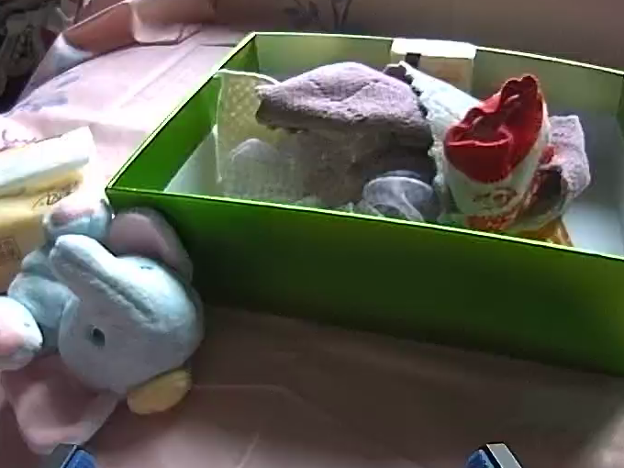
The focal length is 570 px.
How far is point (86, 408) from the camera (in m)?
0.233
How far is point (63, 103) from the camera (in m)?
0.482
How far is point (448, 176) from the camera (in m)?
0.250
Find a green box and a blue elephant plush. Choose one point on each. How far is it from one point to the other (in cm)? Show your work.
Green box: pixel (575, 306), depth ≈ 21.7 cm
Blue elephant plush: pixel (102, 297), depth ≈ 21.6 cm
Offset across the image ≈ 19.5 cm
Depth offset = 21.7 - 21.6 = 0.1 cm
Straight-line distance = sqrt(offset across the image^2 + depth offset^2) = sqrt(19.5^2 + 0.1^2) = 19.5 cm
